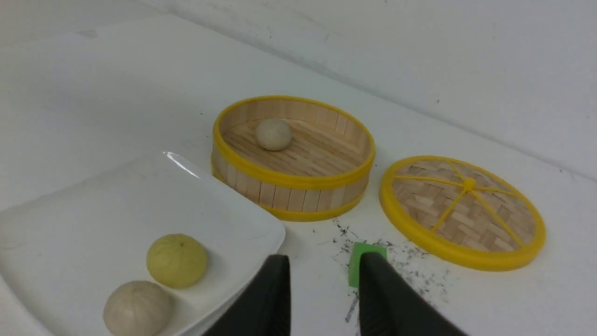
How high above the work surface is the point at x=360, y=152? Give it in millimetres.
34

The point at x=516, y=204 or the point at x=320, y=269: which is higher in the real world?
point at x=516, y=204

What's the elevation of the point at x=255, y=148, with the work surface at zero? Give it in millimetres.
29

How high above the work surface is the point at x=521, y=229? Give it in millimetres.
22

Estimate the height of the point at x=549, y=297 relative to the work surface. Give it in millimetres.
0

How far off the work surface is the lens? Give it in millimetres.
345

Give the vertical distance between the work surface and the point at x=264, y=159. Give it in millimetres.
28

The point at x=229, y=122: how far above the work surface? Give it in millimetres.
46

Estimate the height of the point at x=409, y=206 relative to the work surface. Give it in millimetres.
20

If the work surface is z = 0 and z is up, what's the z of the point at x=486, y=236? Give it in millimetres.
23

